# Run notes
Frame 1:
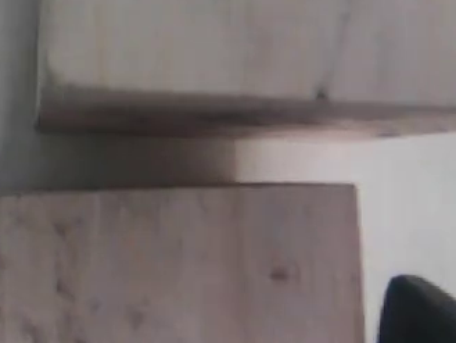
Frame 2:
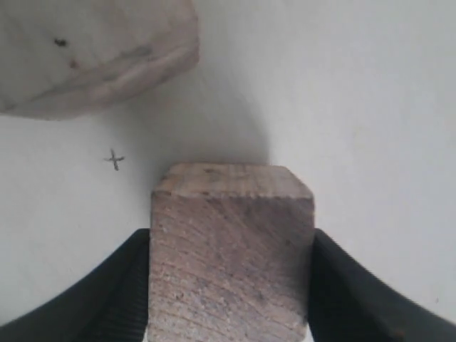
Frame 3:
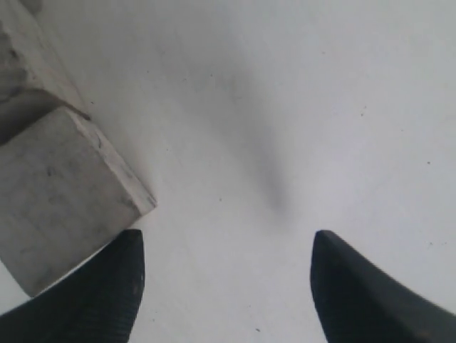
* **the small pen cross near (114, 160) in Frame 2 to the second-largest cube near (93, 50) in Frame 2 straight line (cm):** 7.2
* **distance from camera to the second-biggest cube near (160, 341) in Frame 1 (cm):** 9.8
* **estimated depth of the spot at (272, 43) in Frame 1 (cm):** 8.6
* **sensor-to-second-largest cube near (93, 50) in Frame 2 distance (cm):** 9.4
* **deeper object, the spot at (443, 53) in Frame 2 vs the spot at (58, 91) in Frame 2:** spot at (443, 53) in Frame 2
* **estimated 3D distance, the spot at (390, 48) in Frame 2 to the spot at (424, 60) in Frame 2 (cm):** 1.7
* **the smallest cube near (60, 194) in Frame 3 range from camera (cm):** 9.3
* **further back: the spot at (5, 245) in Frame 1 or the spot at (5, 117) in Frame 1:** spot at (5, 117) in Frame 1
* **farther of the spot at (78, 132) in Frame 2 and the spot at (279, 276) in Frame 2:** spot at (78, 132) in Frame 2
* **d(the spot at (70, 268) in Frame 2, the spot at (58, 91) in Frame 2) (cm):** 9.4
